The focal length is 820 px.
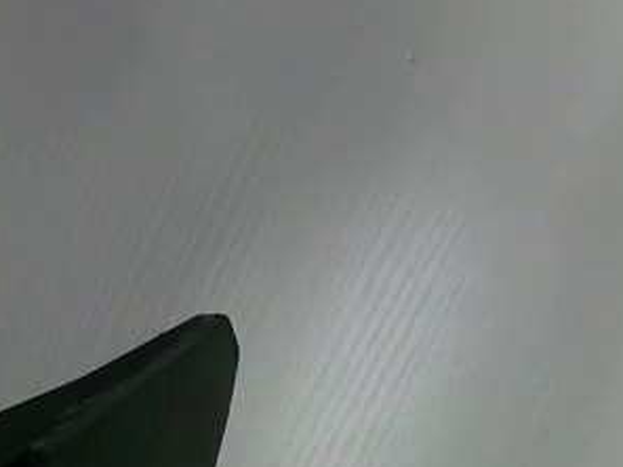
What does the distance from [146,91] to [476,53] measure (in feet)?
0.379

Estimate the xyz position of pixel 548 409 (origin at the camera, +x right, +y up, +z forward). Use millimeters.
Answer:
(99, -74, 334)

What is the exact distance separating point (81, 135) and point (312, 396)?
0.120 metres

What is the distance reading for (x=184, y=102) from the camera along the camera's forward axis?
0.900ft

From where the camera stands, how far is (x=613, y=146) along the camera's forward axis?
31.6 cm

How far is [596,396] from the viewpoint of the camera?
33.8 centimetres

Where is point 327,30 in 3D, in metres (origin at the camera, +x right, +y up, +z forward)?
(0.006, 0.069, 0.280)

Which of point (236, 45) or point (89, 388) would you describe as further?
point (236, 45)

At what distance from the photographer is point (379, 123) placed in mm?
291

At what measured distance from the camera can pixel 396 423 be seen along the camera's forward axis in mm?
316

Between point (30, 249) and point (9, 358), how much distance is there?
0.036m

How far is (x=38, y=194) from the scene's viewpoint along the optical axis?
0.270 metres

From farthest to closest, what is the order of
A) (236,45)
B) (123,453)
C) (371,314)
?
1. (371,314)
2. (236,45)
3. (123,453)

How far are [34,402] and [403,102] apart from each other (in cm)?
20.4

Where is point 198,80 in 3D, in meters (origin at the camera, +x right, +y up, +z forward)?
(-0.035, 0.049, 0.274)

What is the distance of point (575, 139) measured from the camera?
0.312 meters

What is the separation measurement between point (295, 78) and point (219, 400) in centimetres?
15.5

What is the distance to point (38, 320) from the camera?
277 millimetres

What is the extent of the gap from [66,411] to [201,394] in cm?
3.6

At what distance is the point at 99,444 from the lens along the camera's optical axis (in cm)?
10.6

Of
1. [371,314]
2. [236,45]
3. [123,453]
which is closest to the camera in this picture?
[123,453]

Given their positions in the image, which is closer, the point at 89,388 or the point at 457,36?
the point at 89,388

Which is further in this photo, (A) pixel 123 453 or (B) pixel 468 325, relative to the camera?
(B) pixel 468 325
